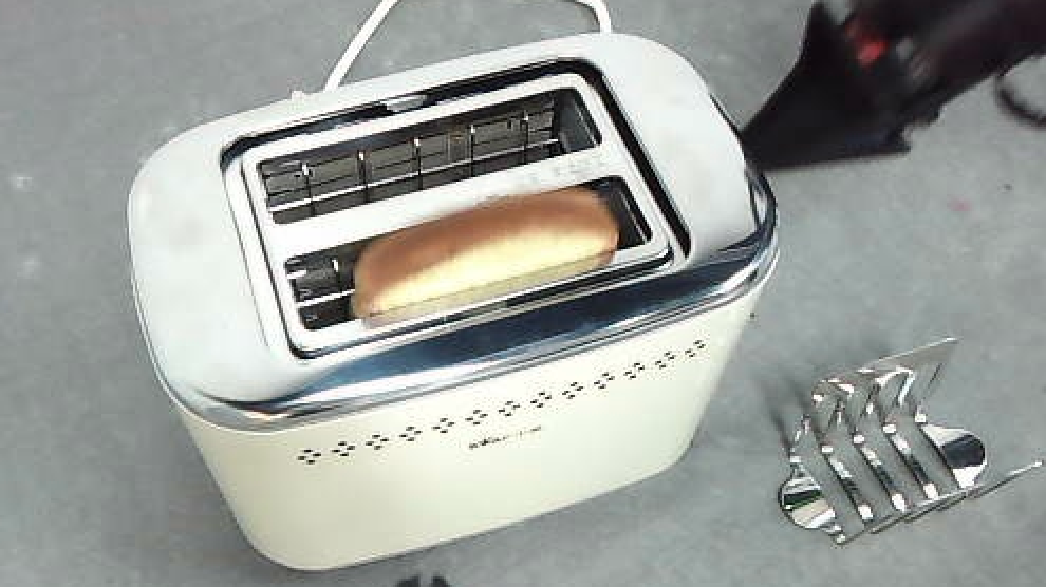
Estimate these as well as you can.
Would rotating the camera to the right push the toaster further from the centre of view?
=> yes
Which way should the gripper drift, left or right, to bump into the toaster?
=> left
